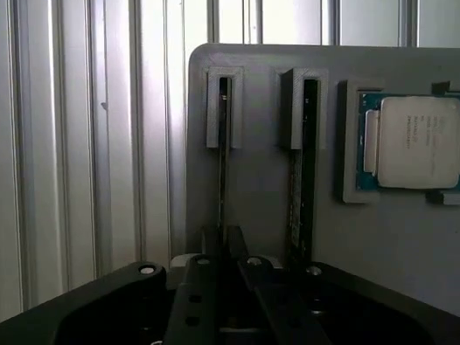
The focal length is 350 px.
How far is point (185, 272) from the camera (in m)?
0.10
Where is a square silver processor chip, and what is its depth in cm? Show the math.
Pixel: (421, 127)
Edge pixels: (417, 189), (422, 96)
Size in pixels = √((422 - 417)² + (189 - 96)²) = 93 px
Physical size ≈ 4.2 cm
Distance = focal length · physical size / size in pixels = 350 · 4.2 / 93 = 15.8 cm
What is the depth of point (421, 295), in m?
0.17
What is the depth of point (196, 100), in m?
0.17
